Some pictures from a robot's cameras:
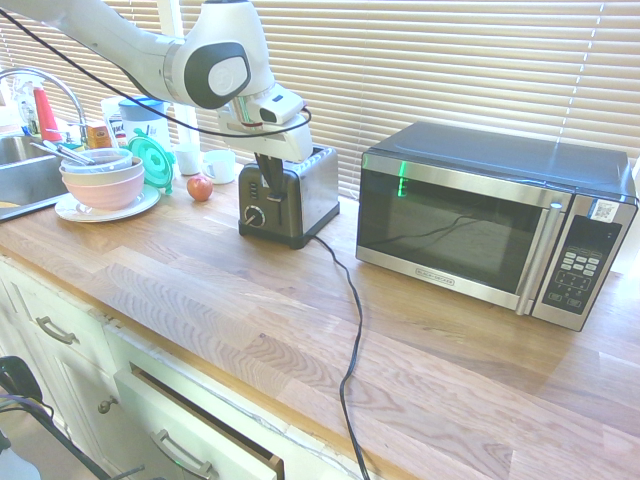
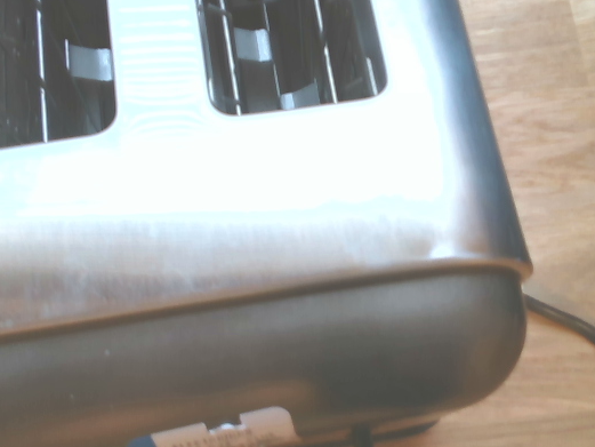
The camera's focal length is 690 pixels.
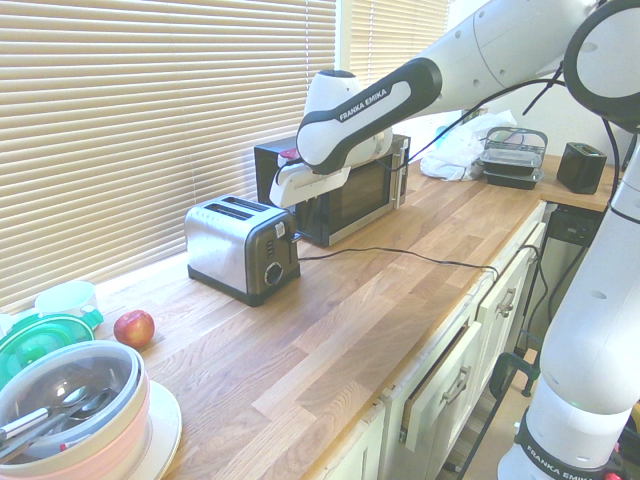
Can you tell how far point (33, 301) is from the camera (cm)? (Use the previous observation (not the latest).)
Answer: 12.8
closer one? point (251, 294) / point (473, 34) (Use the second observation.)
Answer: point (251, 294)
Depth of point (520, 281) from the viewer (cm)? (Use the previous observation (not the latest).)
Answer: 14.6
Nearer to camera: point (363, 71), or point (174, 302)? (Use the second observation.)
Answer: point (174, 302)
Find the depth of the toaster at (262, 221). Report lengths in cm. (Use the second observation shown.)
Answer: 13.3
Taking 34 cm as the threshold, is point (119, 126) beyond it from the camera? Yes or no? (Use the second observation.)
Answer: No
